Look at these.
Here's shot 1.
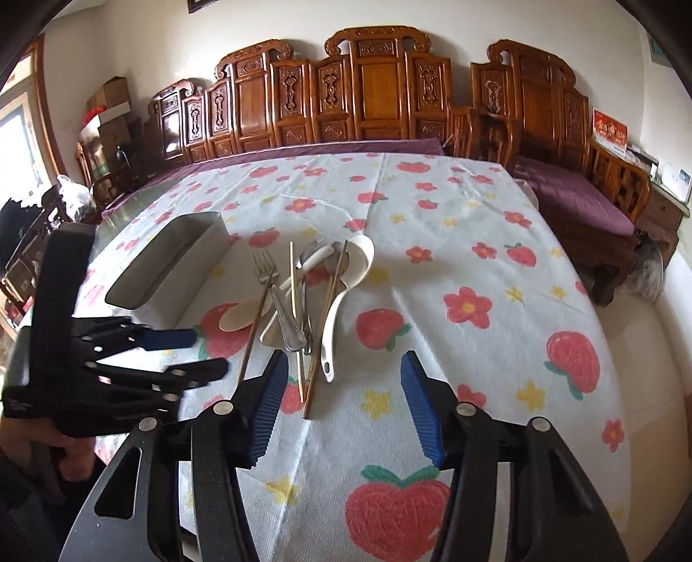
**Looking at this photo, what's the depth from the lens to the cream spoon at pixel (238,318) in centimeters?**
26.6 cm.

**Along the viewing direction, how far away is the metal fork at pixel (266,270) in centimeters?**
33.4 cm.

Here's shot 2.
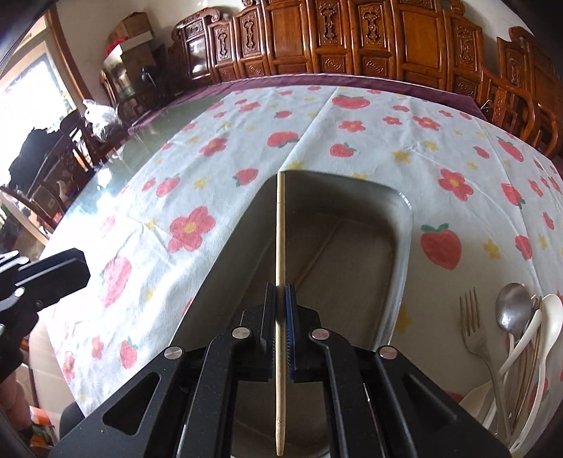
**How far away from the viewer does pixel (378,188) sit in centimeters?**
15.5 cm.

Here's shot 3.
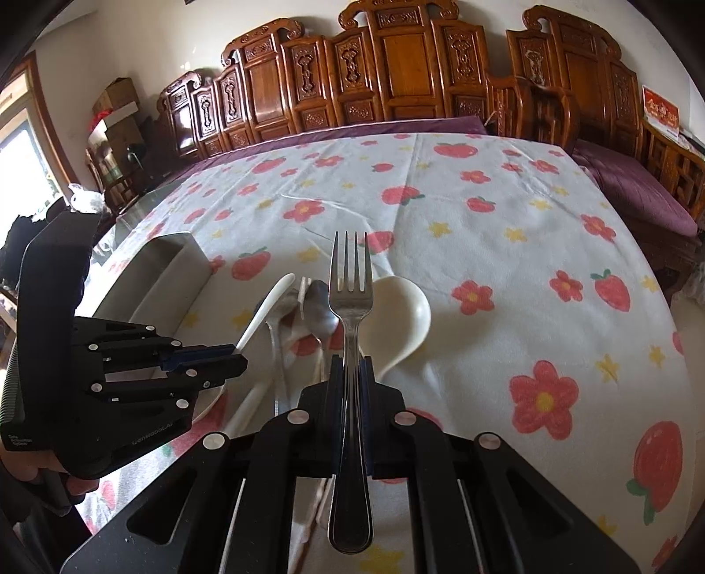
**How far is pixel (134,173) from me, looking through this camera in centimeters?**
124.3 cm.

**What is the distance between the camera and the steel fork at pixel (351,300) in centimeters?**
15.5 cm.

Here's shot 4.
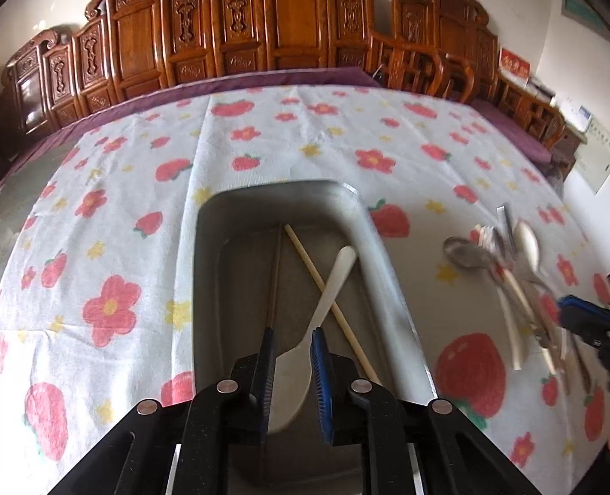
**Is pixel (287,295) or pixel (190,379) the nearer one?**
Pixel (190,379).

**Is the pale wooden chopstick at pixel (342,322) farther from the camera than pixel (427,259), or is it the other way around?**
Pixel (427,259).

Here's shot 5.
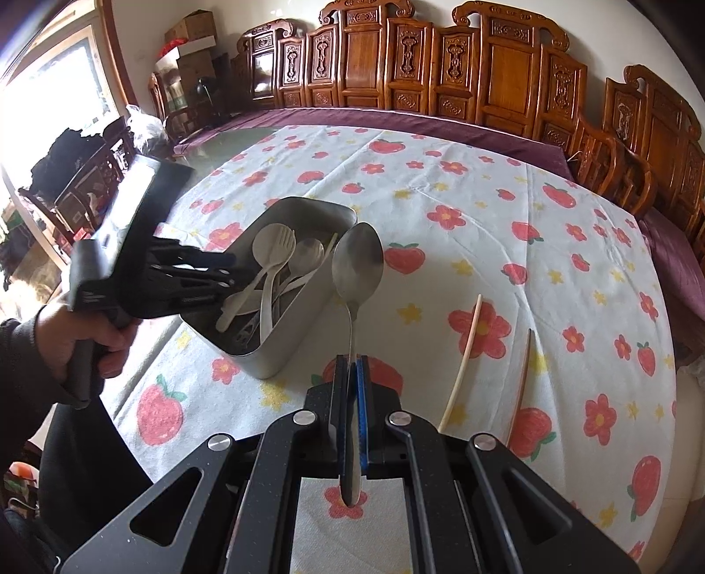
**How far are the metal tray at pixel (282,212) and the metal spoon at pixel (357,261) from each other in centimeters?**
23.5 cm.

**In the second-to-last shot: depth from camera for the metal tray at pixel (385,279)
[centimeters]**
16.4 cm.

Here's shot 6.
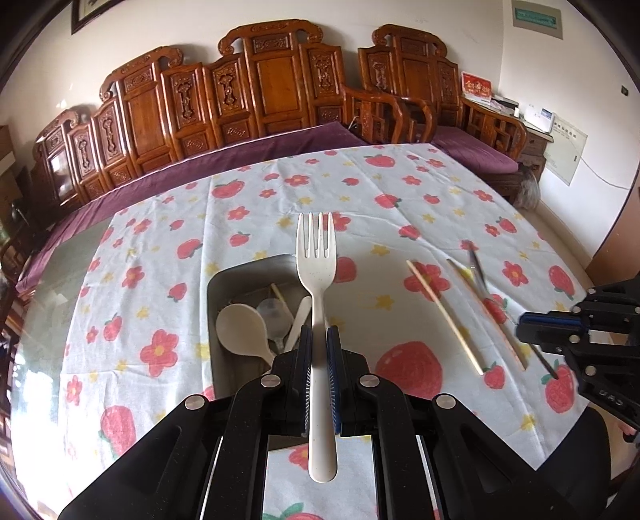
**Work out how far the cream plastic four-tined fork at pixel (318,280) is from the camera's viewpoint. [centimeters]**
14.6 cm.

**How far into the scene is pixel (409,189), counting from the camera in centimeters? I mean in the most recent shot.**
47.8 cm.

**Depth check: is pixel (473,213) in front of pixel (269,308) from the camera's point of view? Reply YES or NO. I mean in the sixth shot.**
NO.

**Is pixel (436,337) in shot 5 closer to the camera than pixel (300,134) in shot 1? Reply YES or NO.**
YES.

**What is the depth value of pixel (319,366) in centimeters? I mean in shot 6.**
11.7 cm.

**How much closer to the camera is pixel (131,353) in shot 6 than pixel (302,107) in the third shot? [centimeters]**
78.3 cm.

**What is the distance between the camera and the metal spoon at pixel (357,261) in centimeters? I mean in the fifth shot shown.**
14.2 cm.

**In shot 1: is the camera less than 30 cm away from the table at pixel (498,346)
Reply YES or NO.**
YES.

